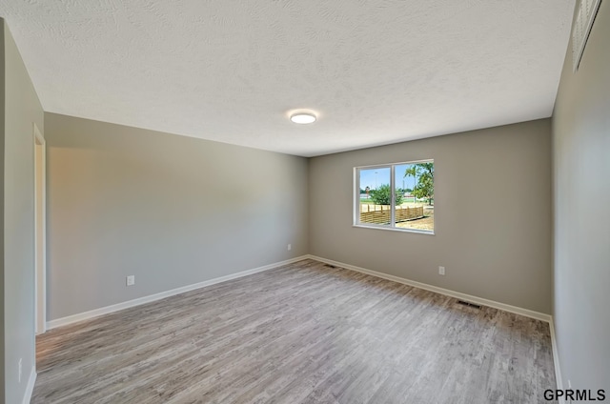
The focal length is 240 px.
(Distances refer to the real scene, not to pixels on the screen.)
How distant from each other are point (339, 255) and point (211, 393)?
3605 mm

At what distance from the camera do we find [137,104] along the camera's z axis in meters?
2.47

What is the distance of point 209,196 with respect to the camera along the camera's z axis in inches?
159

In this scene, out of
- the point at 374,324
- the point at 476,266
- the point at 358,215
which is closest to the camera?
the point at 374,324

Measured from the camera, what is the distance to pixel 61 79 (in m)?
1.96

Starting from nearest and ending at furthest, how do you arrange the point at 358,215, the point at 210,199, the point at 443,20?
1. the point at 443,20
2. the point at 210,199
3. the point at 358,215

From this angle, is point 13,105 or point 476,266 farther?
point 476,266

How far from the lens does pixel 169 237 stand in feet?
11.8

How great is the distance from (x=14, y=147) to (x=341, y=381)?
108 inches

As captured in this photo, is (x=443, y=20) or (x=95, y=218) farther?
(x=95, y=218)

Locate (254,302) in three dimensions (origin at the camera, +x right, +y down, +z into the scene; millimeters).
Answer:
(-707, 1395, 3354)

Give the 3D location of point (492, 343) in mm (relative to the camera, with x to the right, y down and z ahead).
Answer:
(1863, 1408, 2404)

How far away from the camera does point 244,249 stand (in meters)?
4.50

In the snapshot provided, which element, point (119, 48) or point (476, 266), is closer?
point (119, 48)

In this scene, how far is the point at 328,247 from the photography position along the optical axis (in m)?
5.33

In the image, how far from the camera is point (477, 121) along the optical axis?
299 cm

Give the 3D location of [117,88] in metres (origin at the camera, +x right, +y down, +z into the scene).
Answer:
(-1.63, -0.99, 2.10)

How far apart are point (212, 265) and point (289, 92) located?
3.11 metres

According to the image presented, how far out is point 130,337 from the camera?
253 cm

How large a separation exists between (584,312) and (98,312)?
4391 millimetres

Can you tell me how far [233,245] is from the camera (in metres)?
4.35

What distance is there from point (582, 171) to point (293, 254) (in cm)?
469

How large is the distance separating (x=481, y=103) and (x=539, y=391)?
97.7 inches
